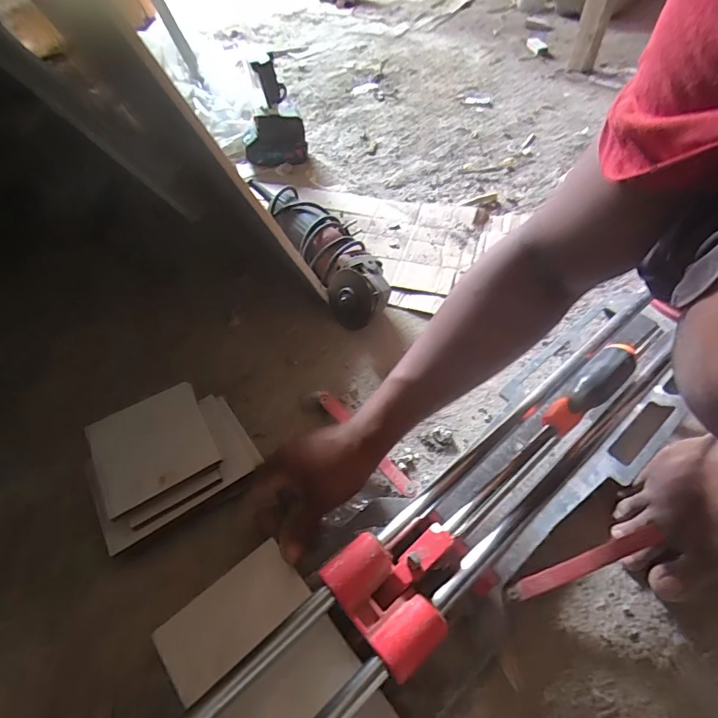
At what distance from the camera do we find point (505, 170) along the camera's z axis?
81.8cm

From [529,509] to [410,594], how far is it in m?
0.116

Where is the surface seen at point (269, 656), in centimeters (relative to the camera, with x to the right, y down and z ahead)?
(-5.8, 19.4, 28.7)

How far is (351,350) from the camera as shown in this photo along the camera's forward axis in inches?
21.47

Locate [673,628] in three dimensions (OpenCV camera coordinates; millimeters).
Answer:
(254, 218, 355)

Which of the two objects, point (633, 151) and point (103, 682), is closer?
point (633, 151)

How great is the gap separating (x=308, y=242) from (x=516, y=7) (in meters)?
1.558

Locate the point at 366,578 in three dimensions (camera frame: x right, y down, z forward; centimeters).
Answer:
(0.5, 15.3, 30.6)

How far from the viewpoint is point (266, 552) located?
14.63 inches

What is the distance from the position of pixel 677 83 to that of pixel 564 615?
0.378 m

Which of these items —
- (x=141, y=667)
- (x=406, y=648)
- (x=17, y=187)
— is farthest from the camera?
(x=17, y=187)

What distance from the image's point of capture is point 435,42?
4.251ft

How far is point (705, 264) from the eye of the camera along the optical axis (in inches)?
7.11

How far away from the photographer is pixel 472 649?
1.109 feet

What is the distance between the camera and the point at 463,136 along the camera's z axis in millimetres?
918

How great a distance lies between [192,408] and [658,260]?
15.47 inches

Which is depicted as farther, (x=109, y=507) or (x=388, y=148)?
(x=388, y=148)

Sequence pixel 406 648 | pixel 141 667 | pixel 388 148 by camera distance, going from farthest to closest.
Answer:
pixel 388 148
pixel 141 667
pixel 406 648

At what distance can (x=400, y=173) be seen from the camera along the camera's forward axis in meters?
0.831

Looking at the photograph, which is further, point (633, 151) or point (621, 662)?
point (621, 662)

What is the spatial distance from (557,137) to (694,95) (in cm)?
84.6

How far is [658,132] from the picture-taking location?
19.4cm

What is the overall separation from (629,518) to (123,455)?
1.519 ft
